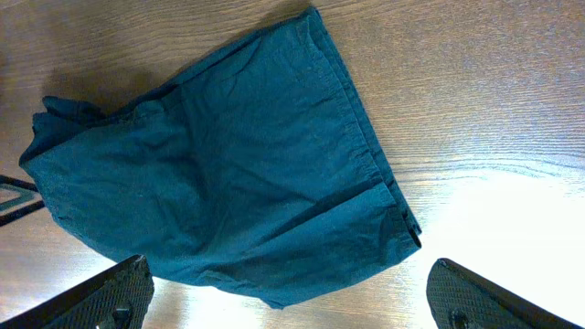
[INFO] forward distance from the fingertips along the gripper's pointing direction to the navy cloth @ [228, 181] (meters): 0.256
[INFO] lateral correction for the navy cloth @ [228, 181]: left
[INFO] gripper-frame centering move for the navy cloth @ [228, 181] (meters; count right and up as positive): -0.078, -0.103
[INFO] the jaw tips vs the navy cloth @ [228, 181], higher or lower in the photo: lower
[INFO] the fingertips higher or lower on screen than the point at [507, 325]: higher
